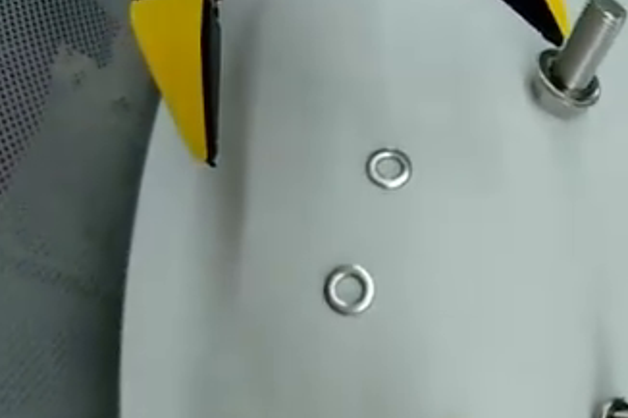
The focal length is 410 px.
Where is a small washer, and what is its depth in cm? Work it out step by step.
Pixel: (351, 307)
Edge pixels: (348, 264), (348, 314)
Span in the image = 314 − 264 = 50 px
Physical span ≈ 2.0 cm
Distance = focal length × physical span ÷ span in the image = 410 × 2.0 ÷ 50 = 16.4 cm
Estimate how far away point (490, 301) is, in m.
0.154
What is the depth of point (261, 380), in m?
0.151
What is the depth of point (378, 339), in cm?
15.3
